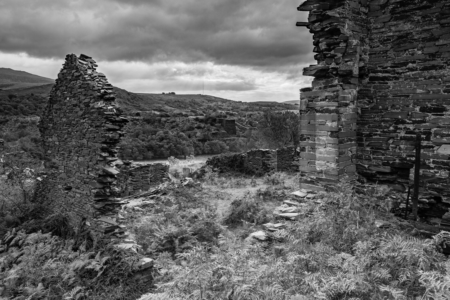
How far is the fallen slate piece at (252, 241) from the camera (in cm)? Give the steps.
Edges: (245, 238), (257, 242)
Actual size ~ 22.6 cm
Size in pixels = sqrt((257 - 245)**2 + (242 - 238)**2) = 13 px
Focal length ~ 250 px
Distance = focal length * actual size / size in pixels = 250 * 22.6 / 13 = 434.6 cm
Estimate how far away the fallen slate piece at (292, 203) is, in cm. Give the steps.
Edges: (282, 201), (299, 205)
Actual size ~ 34.5 cm
Size in pixels = sqrt((299 - 282)**2 + (205 - 201)**2) = 17 px
Distance = focal length * actual size / size in pixels = 250 * 34.5 / 17 = 507.4 cm
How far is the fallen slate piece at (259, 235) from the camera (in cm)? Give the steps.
Edges: (250, 235), (265, 233)
Actual size ~ 27.7 cm
Size in pixels = sqrt((265 - 250)**2 + (235 - 233)**2) = 15 px
Distance = focal length * actual size / size in pixels = 250 * 27.7 / 15 = 461.7 cm
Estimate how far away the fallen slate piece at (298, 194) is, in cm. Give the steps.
Edges: (292, 192), (306, 196)
Actual size ~ 29.0 cm
Size in pixels = sqrt((306 - 292)**2 + (196 - 192)**2) = 15 px
Distance = focal length * actual size / size in pixels = 250 * 29.0 / 15 = 483.3 cm
